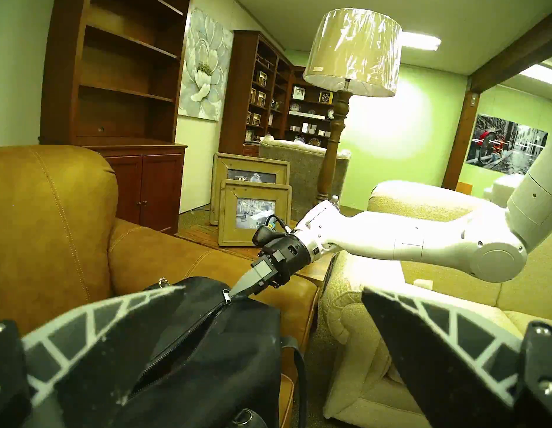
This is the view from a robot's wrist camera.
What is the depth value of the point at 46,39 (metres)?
about 1.333 m
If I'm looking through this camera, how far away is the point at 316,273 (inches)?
about 39.5 in
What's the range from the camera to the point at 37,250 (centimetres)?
about 59.4 cm
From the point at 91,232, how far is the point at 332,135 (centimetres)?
about 95.5 cm
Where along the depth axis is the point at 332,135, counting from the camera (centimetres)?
about 119.0 cm
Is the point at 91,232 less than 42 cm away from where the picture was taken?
no
